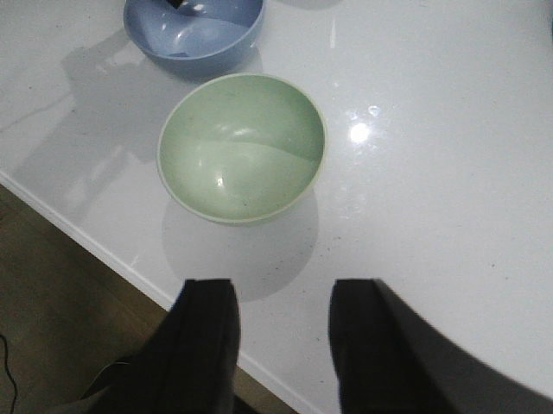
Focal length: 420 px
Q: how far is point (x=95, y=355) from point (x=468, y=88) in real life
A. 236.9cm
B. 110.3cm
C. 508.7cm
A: B
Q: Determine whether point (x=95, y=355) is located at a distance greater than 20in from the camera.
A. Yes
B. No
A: A
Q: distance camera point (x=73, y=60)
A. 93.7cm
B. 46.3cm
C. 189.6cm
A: B
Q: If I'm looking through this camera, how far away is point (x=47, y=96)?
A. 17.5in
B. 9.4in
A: A
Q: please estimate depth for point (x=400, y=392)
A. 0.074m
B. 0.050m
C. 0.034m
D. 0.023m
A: A
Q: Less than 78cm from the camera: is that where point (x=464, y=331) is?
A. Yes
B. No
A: A
